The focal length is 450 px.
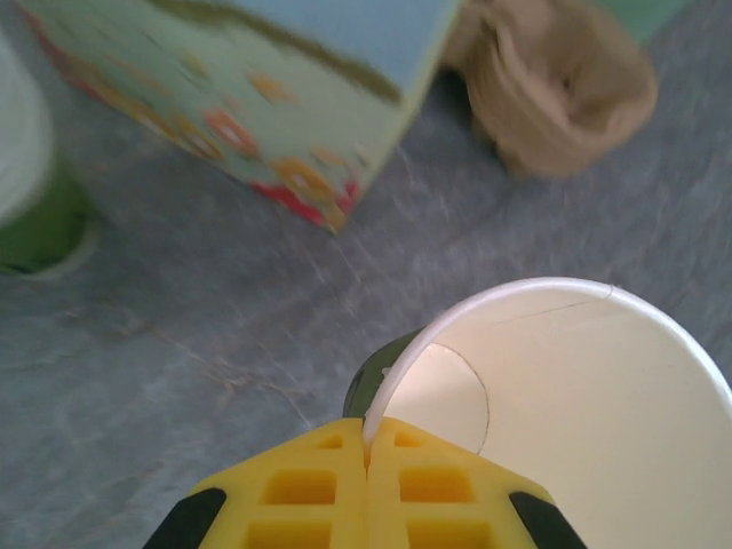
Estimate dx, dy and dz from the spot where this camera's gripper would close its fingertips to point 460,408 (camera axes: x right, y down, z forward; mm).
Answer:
(33, 11, 62)

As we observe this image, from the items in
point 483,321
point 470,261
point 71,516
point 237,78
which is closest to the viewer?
point 483,321

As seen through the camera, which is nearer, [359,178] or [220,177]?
[359,178]

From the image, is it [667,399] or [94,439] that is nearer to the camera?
[667,399]

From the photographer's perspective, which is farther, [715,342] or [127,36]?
[715,342]

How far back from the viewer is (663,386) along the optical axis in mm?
104

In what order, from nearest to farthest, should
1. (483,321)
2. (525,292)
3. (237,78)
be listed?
(525,292) → (483,321) → (237,78)

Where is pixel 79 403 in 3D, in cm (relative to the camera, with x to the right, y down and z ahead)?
(-15.5, 7.0, 24.6)

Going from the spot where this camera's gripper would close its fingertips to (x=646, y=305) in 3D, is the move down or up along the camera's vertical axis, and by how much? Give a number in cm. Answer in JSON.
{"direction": "up", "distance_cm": 2.8}

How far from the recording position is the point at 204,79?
8.41 inches

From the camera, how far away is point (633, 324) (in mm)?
100

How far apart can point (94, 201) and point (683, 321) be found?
1.433 ft

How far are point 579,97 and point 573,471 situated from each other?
29.4cm

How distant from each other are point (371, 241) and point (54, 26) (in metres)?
0.216

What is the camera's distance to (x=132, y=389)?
0.254 m

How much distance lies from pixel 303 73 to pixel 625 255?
302mm

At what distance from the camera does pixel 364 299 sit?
0.983ft

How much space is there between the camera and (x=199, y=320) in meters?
0.272

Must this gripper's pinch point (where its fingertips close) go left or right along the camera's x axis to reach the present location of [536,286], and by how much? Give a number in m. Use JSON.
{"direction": "right", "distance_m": 0.035}

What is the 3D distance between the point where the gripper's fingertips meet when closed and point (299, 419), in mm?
188

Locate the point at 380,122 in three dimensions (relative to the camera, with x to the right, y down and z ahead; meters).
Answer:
(0.008, -0.064, 0.189)

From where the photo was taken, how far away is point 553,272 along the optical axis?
0.340 metres

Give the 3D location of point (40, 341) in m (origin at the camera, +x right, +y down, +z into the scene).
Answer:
(-0.179, 0.037, 0.250)

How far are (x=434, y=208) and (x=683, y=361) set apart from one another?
24.3 centimetres

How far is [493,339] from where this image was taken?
0.134 m

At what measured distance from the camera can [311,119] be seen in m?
0.207

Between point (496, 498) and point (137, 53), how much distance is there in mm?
247
